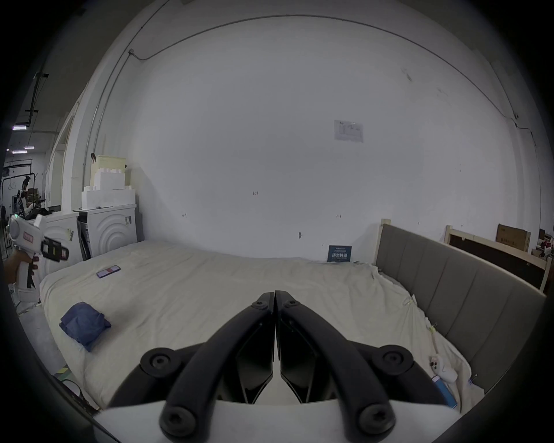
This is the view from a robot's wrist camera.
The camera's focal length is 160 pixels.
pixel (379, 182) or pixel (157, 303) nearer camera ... pixel (157, 303)
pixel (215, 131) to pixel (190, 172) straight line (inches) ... 15.9
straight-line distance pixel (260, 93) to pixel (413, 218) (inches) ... 63.4
